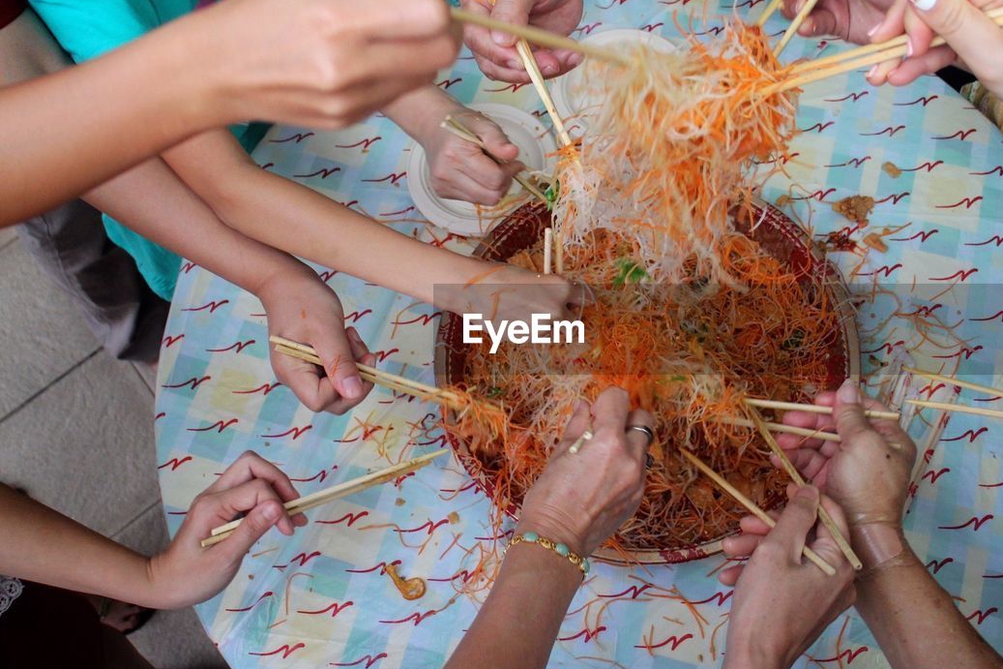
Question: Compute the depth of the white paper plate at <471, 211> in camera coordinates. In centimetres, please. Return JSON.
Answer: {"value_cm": 85.4}

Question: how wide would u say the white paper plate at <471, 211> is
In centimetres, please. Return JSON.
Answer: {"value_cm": 14.6}

